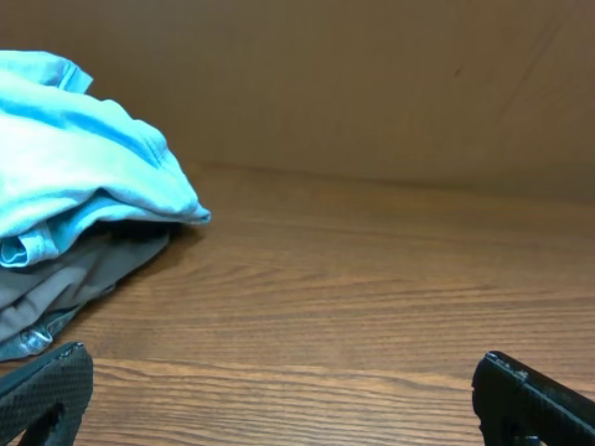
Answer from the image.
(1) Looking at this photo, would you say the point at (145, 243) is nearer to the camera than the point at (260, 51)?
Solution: yes
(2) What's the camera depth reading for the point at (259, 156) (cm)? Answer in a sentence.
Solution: The camera's distance to the point at (259, 156) comes out to 60.1 cm.
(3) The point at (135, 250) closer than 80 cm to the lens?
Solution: yes
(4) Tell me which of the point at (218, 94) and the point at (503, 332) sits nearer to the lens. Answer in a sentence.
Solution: From the camera's viewpoint, the closer of the point at (218, 94) and the point at (503, 332) is the point at (503, 332).
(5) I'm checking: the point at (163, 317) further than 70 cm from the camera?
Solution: no
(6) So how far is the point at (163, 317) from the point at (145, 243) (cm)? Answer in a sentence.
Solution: The segment joining the point at (163, 317) and the point at (145, 243) has a length of 7.5 cm.
